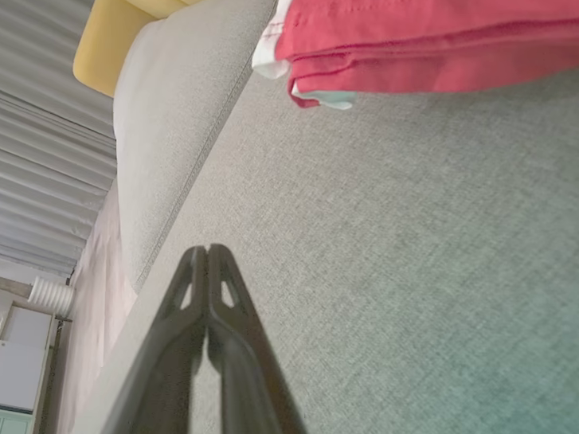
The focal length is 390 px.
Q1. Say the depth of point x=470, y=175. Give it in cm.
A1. 15.3 cm

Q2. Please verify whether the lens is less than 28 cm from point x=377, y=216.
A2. Yes

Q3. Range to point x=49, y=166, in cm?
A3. 330.5 cm

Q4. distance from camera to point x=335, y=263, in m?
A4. 0.182 m

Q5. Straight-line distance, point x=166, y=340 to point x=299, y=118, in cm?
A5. 20.7 cm

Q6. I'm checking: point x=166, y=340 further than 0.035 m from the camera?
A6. Yes

